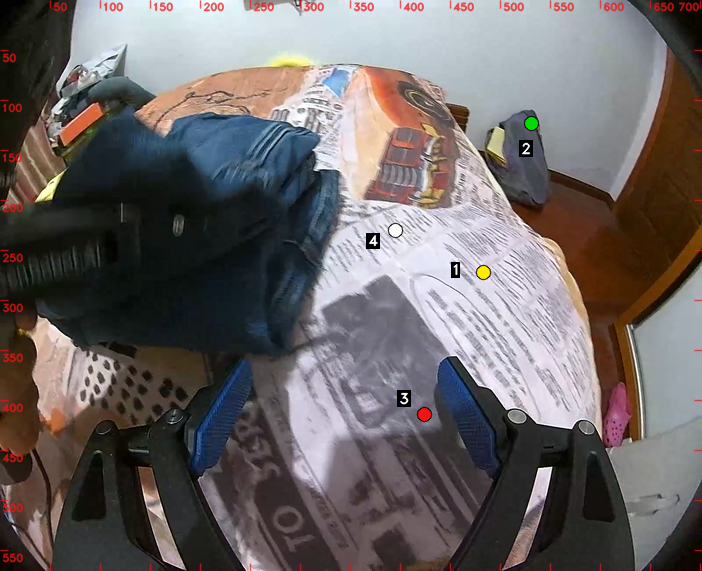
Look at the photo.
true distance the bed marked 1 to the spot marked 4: 7.7 cm
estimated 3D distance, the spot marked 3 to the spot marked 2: 136.7 cm
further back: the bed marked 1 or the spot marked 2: The spot marked 2
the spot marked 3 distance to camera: 13.2 cm
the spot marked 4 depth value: 21.1 cm
